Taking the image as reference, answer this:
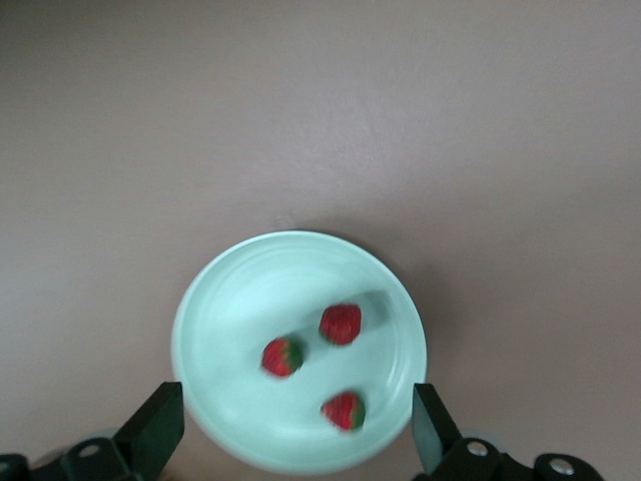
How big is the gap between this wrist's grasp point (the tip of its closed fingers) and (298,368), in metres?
0.15

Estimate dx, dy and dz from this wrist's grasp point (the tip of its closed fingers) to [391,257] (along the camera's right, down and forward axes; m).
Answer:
(0.064, -0.053, 0.146)

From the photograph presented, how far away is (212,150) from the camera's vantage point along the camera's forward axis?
1.009 ft

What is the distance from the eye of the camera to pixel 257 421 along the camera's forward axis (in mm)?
327

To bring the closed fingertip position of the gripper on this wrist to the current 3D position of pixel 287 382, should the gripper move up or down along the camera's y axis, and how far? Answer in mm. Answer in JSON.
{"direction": "down", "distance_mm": 53}

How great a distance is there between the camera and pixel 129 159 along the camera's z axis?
1.028 ft

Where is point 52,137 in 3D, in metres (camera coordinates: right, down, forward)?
(-0.222, -0.088, 0.315)

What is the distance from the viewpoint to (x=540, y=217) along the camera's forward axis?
0.30m

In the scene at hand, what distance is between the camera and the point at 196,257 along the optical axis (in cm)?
32.1

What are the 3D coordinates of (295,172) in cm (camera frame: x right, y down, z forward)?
(-2.2, -5.7, 30.5)

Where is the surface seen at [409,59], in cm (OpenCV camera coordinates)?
(6.4, -13.8, 28.7)

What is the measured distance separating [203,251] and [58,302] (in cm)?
14.1

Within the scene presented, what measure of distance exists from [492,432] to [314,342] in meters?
0.17

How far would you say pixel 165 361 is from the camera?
33.7cm

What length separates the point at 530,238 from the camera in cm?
29.9

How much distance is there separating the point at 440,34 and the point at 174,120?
0.697ft

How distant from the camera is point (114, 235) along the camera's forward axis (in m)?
0.32

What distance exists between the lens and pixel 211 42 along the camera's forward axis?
0.971 feet

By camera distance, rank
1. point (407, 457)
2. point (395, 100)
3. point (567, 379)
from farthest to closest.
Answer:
point (407, 457), point (567, 379), point (395, 100)

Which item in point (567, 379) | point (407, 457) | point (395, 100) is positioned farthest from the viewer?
point (407, 457)

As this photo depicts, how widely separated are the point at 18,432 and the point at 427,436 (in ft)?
1.33

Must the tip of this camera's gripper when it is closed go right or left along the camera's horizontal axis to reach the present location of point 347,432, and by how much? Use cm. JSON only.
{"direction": "right", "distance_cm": 2.9}

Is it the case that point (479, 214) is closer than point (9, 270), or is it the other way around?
point (479, 214)

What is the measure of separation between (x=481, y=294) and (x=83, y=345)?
343mm

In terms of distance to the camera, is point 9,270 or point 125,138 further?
point 9,270

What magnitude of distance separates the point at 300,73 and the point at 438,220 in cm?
15.5

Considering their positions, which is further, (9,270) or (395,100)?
(9,270)
